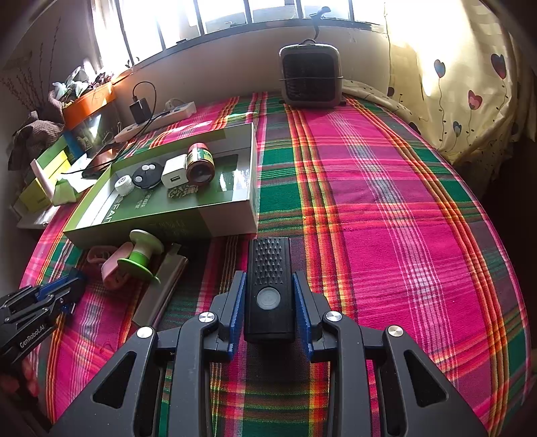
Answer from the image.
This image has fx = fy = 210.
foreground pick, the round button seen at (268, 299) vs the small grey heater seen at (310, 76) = the round button
